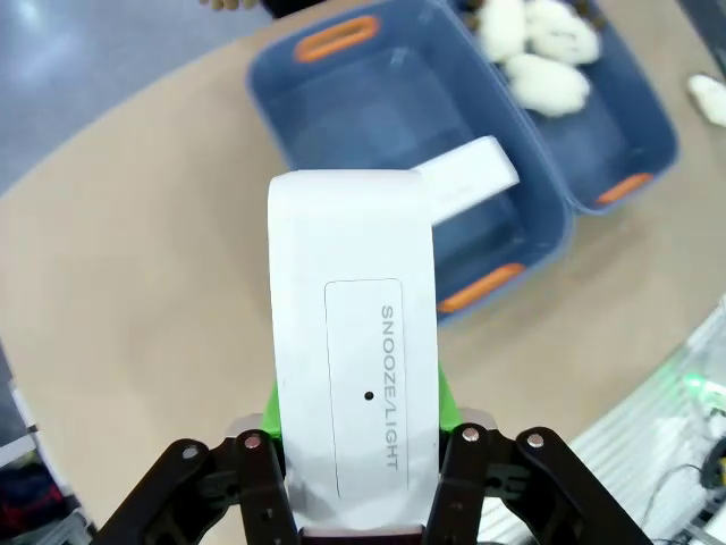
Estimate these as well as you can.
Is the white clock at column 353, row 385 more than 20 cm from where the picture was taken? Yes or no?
No.
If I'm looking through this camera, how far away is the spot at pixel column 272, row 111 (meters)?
~0.391 m.
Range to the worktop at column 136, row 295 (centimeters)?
~38.5 cm.
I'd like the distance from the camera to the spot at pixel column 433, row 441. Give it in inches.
~4.5 in.
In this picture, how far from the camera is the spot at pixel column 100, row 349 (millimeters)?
~380 mm.
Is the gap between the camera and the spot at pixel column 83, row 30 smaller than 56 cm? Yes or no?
No.
